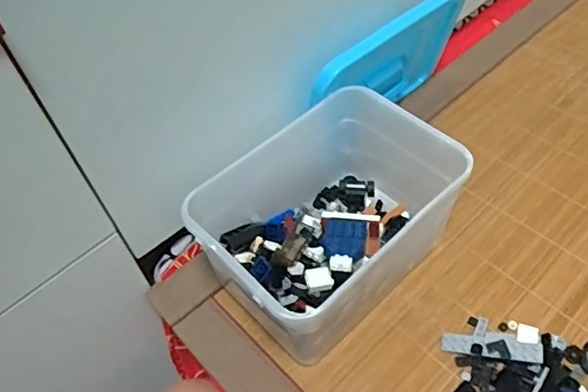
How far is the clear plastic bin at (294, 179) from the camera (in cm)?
47.0
